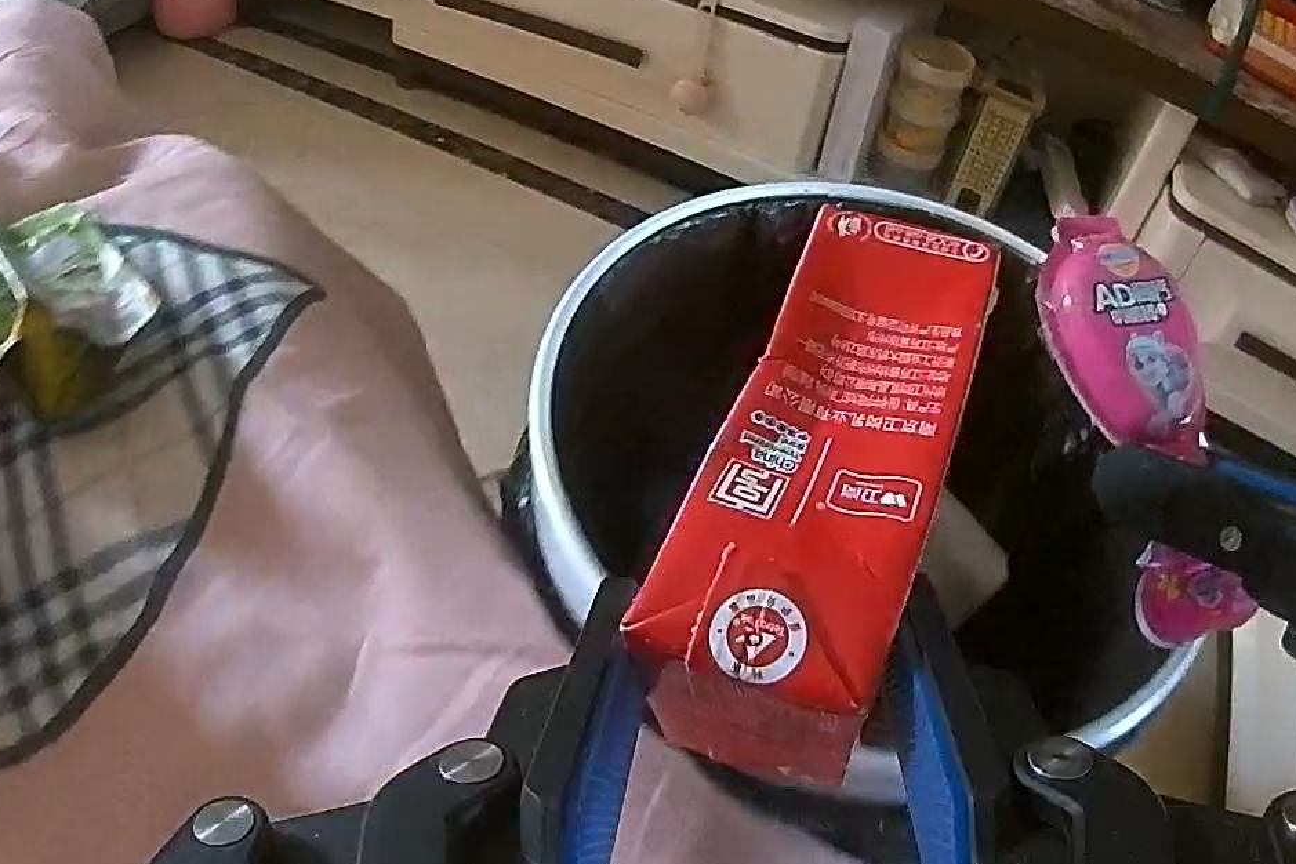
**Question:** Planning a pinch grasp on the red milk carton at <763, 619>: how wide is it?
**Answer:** Around 31 mm.

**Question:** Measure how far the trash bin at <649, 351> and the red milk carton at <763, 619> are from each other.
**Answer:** Around 169 mm.

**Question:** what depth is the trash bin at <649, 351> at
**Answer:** Around 263 mm.

